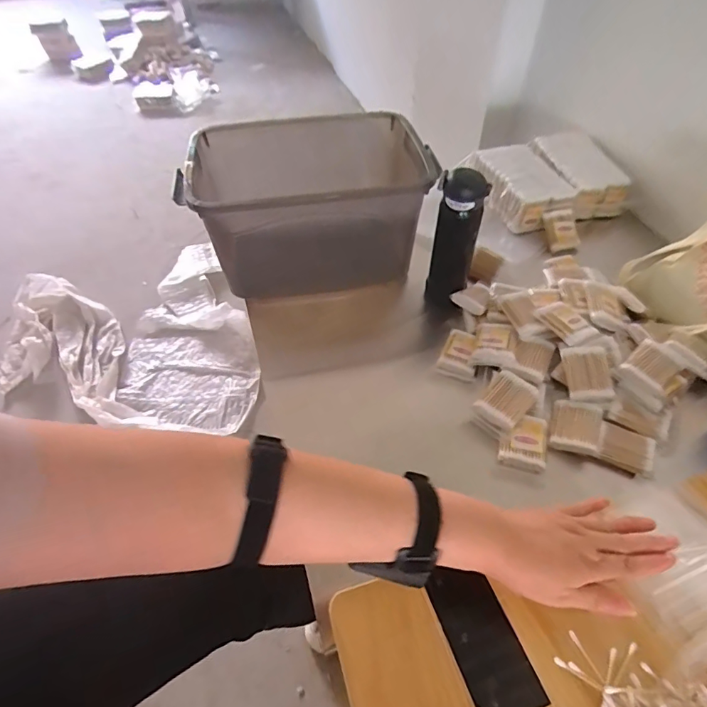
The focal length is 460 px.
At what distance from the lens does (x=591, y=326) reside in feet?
2.120

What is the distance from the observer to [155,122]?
2341mm

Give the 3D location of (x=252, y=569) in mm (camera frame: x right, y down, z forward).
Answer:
(-111, 236, 500)

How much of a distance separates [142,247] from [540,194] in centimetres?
119.7

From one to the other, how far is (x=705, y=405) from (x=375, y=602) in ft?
1.817

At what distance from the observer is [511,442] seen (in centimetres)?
57.7

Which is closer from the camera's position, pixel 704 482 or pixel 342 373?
pixel 704 482

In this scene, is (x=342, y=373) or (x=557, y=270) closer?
(x=557, y=270)

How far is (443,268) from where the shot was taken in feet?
2.388

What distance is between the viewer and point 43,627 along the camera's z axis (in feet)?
1.386

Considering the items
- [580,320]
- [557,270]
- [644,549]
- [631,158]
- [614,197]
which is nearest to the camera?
[644,549]

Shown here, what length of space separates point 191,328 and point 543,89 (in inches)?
43.66

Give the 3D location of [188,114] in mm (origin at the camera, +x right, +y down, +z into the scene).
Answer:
(-833, -1202, 2301)

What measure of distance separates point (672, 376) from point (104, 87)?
272.6 cm

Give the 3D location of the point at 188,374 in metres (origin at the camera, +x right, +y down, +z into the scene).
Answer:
(-0.446, 0.057, 1.231)

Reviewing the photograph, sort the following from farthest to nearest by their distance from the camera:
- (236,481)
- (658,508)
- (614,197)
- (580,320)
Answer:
(614,197)
(580,320)
(658,508)
(236,481)

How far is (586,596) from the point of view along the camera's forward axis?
0.368 metres

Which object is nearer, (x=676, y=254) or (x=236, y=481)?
(x=236, y=481)

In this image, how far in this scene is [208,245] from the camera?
5.092 ft

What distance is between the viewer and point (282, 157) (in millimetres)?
858

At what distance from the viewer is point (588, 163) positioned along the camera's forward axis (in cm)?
89.2

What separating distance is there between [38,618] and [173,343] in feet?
3.039

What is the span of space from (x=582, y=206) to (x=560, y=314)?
1.128ft
